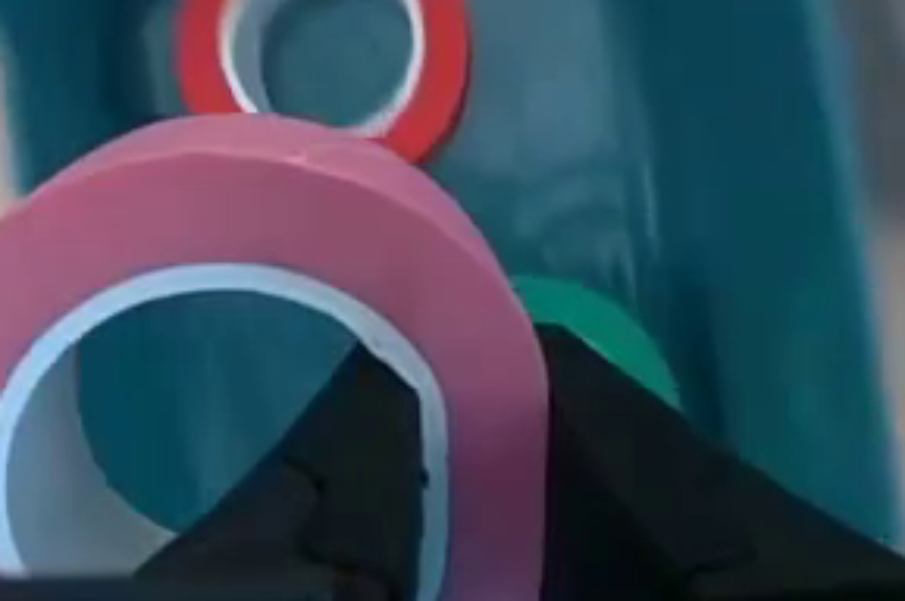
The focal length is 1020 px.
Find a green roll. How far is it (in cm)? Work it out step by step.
Location: (552, 295)
Edge pixels: (516, 275), (668, 369)
Apparent span = √((668 - 516)² + (369 - 275)²) = 179 px
Actual span ≈ 3.6 cm
Depth = focal length × actual span / apparent span = 1020 × 3.6 / 179 = 20.5 cm
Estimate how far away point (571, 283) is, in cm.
21.2
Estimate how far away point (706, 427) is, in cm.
21.6
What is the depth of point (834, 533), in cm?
6.4
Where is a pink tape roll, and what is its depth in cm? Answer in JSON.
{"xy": [267, 189], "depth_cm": 8.9}
